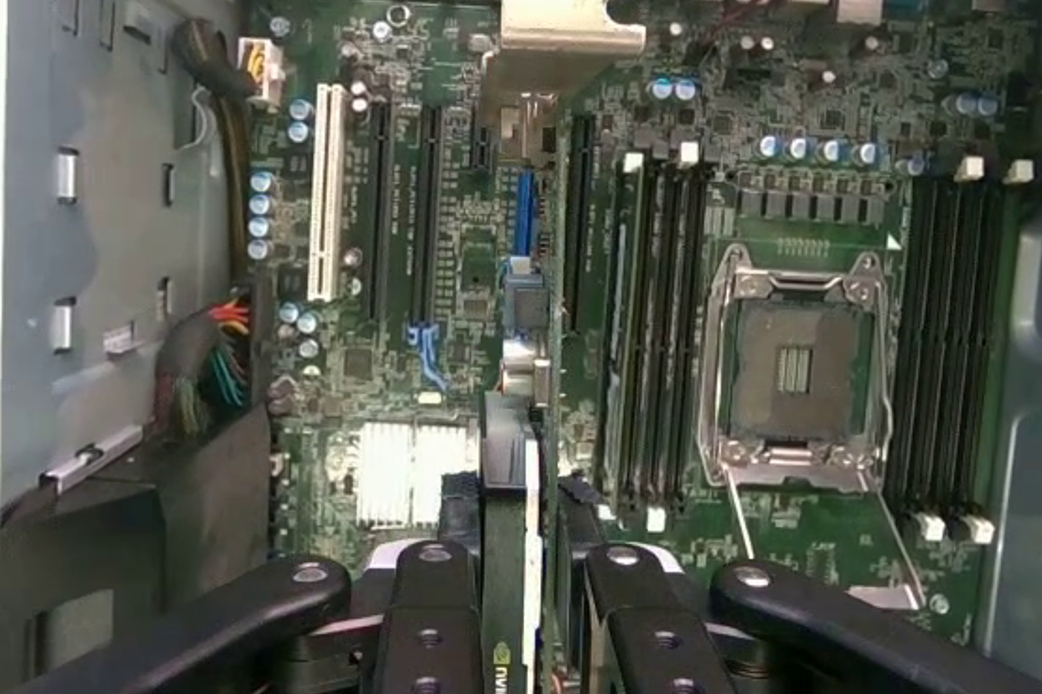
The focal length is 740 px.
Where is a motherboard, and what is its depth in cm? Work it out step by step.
Position in the image: (765, 216)
Opposite edges: (275, 277), (1004, 311)
Apparent size = sqrt((1004 - 275)**2 + (311 - 277)**2) = 730 px
Physical size ~ 30.4 cm
Depth = focal length * physical size / apparent size = 740 * 30.4 / 730 = 30.8 cm
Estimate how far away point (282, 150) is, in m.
0.300
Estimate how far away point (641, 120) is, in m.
0.301
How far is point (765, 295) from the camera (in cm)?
30.4
